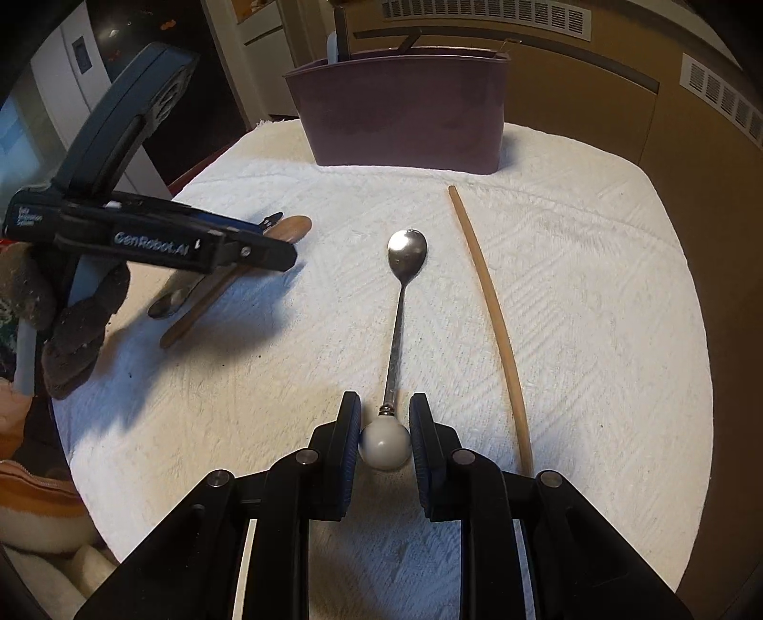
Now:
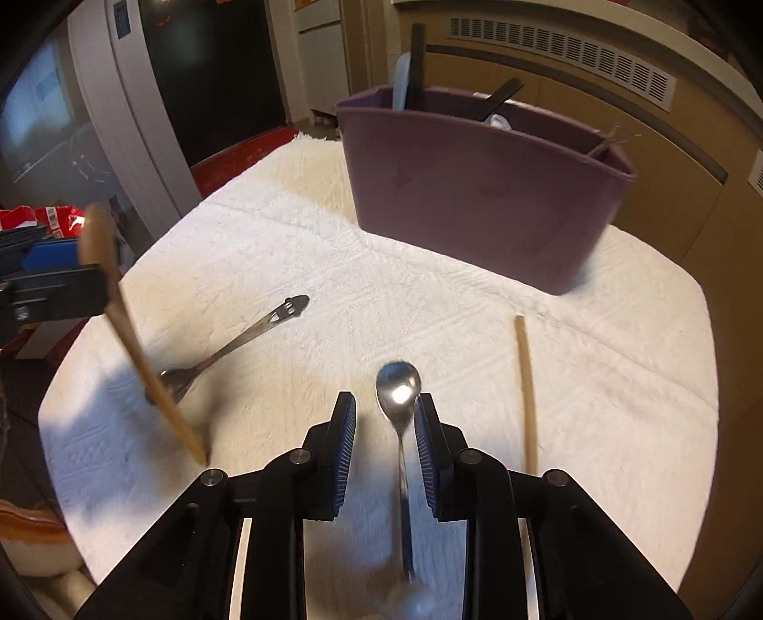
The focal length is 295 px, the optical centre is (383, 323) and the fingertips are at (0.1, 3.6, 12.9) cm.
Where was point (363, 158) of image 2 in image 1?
[309, 106]
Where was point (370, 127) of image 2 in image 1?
[310, 81]
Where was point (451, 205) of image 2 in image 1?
[380, 122]
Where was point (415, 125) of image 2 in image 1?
[345, 71]
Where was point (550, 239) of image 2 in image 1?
[460, 126]
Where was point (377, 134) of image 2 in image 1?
[317, 85]
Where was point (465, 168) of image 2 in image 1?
[383, 91]
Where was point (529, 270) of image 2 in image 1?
[458, 162]
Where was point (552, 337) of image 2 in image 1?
[484, 197]
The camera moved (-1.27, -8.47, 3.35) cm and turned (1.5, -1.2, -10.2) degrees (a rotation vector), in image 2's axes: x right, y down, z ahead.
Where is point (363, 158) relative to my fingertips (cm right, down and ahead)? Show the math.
In image 1: (309, 106)
Lens distortion: too large to triangulate
Depth by eye ≈ 17.4 cm
Right of the camera ≈ -1.3 cm
Down from the camera ≈ -11.0 cm
From the fingertips = (right, down, depth) - fingertips = (-1.3, -11.0, 17.4) - (0.1, 3.6, 12.9) = (-1.4, -14.6, 4.5) cm
Is that point where the fingertips would close? no
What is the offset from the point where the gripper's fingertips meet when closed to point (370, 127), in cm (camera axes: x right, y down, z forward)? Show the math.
In image 1: (310, 81)
Lens distortion: too large to triangulate
Depth by eye ≈ 15.0 cm
Right of the camera ≈ -0.8 cm
Down from the camera ≈ -12.0 cm
From the fingertips = (right, down, depth) - fingertips = (-0.8, -12.0, 15.0) - (0.1, 3.6, 12.9) = (-0.9, -15.6, 2.1) cm
Is that point where the fingertips would close? no
